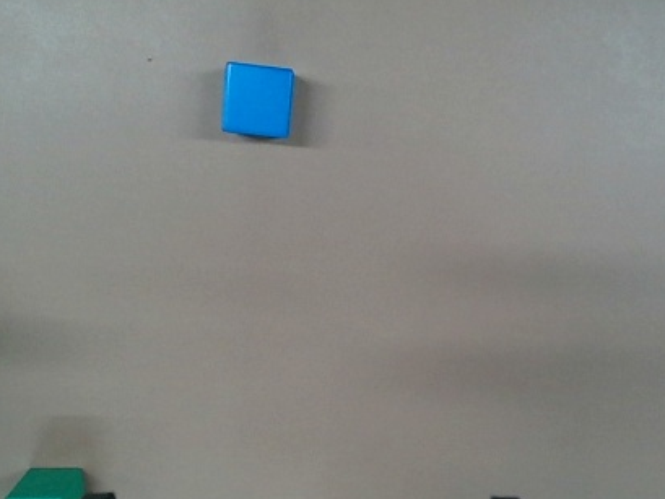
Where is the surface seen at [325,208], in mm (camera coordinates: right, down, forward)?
(-5, -34, 534)

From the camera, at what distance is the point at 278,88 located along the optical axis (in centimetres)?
46.6

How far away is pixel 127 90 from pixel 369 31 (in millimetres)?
197

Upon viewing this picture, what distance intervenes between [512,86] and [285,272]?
0.24m

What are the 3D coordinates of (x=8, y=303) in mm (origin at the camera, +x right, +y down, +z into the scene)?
(-276, 46, 542)

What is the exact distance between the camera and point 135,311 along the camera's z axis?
54.7 cm

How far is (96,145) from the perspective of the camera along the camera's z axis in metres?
0.52

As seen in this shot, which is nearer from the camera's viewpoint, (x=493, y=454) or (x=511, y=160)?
(x=511, y=160)

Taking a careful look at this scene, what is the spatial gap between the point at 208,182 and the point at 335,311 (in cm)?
15.3

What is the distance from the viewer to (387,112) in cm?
51.9

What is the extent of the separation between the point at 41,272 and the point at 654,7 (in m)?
0.55

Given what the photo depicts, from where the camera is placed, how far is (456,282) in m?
0.55

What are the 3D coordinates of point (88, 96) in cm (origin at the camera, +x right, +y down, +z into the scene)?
(-19.3, -12.1, 51.0)

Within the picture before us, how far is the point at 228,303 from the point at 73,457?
0.21 m

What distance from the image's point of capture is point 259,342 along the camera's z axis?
556 mm

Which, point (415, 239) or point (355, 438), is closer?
point (415, 239)

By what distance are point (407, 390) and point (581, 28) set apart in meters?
0.34

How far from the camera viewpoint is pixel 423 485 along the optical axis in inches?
23.24

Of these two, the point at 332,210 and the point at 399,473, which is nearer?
the point at 332,210

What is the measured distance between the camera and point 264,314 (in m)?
0.55

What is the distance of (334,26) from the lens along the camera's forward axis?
1.656 ft
